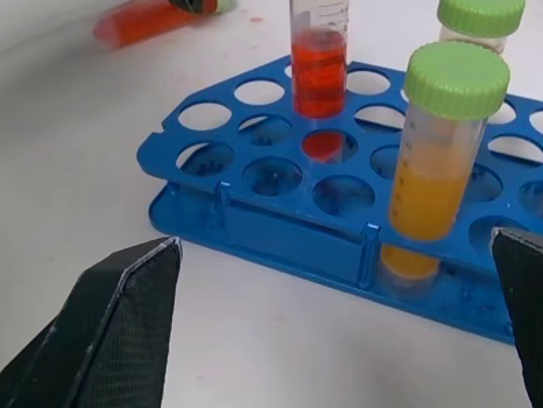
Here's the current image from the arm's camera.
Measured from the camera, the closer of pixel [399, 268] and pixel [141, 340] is pixel [141, 340].
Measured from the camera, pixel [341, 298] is twenty-five centimetres away.
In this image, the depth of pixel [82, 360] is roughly six centimetres.
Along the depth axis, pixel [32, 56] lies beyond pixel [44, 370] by thirty-five centimetres.
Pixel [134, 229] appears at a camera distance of twenty-nine centimetres.
